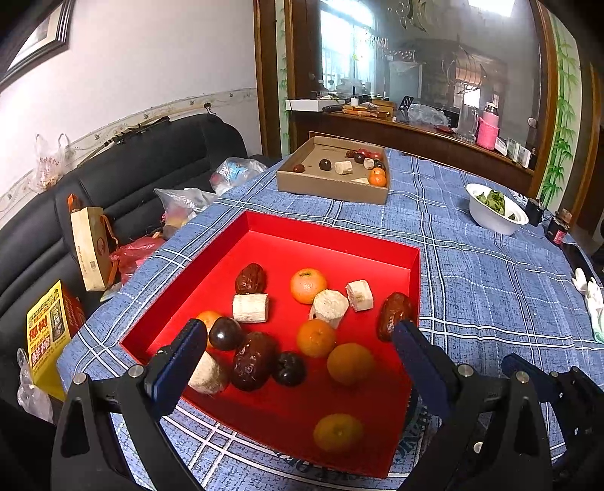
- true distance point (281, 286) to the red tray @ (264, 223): 10 cm
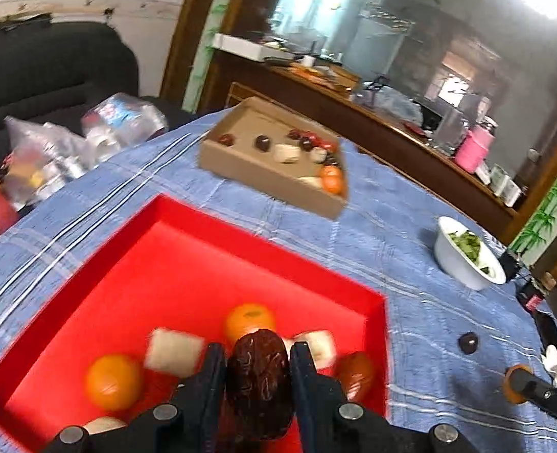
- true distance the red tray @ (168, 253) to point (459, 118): 92 cm
